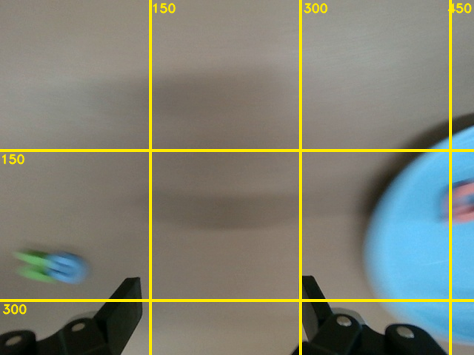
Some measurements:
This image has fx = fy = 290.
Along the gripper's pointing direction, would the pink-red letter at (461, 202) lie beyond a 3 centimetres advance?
Yes.
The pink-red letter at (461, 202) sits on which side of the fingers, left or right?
Right.
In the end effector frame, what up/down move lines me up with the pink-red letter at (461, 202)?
3.4 centimetres up.
